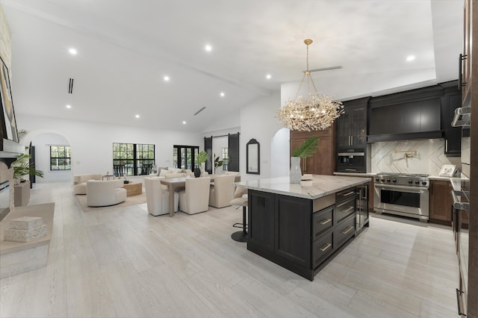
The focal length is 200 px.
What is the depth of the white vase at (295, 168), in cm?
302.3
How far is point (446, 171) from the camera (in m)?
3.95
